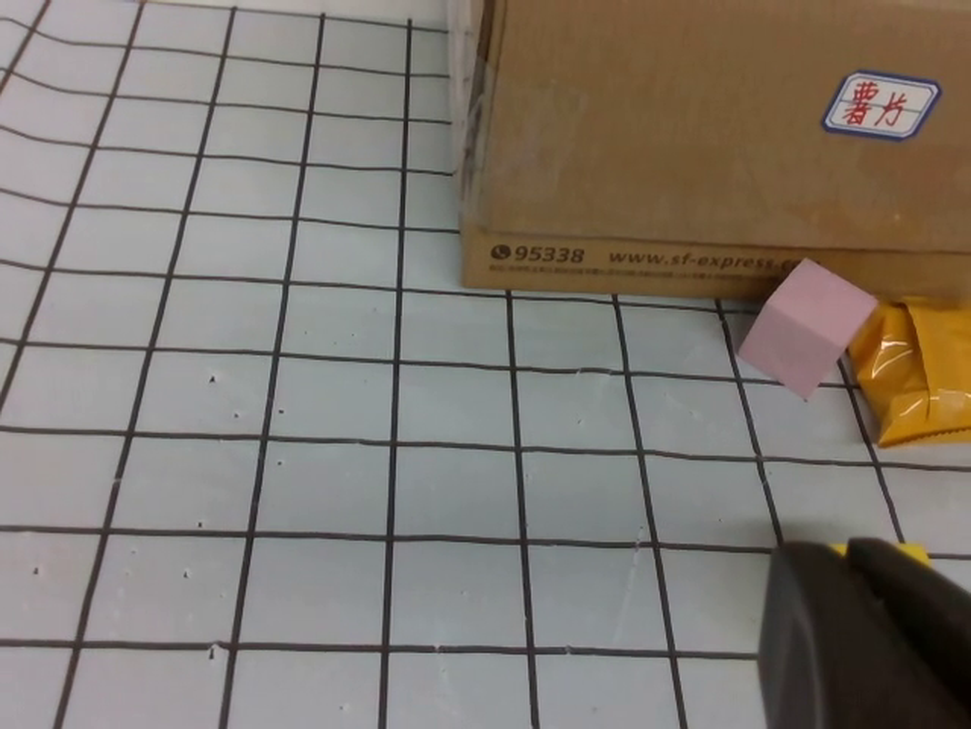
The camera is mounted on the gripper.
Q1. In terms of width, is the pink cube at pixel 813,315 larger than 8 centimetres? (yes/no)
A1. no

Q2. left or right: which way should the box at pixel 686,148 move to be centred horizontally in the shot?
A2. left

Q3. Seen from the wrist camera, is moving the box at pixel 686,148 toward the yellow snack packet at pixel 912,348 a move to the right or to the left?
A3. right

Q4. In the picture, does the path from the pink cube at pixel 813,315 to the box at pixel 686,148 go down or up?
A4. up

Q5. Where the pink cube at pixel 813,315 currently is, that's where the yellow snack packet at pixel 912,348 should go; what's the move in the camera's left/right, up/down and forward/back directions?
A5. left: 4.2 centimetres, up: 1.3 centimetres and back: 0.7 centimetres

